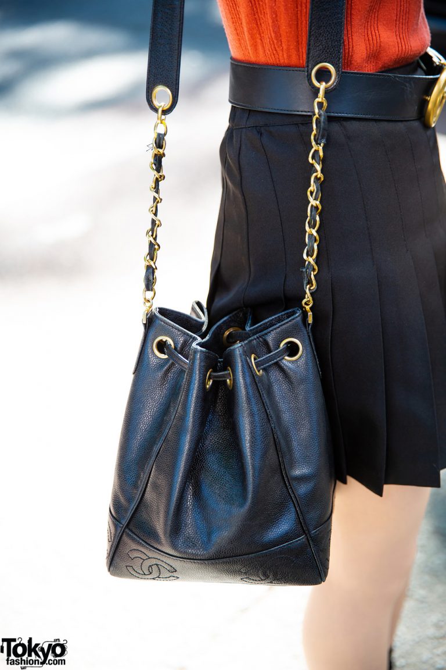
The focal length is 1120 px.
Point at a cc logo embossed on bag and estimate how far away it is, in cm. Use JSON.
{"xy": [150, 567], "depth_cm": 105.3}
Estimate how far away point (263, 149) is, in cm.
102.5
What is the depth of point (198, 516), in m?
1.027
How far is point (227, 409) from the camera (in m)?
1.046
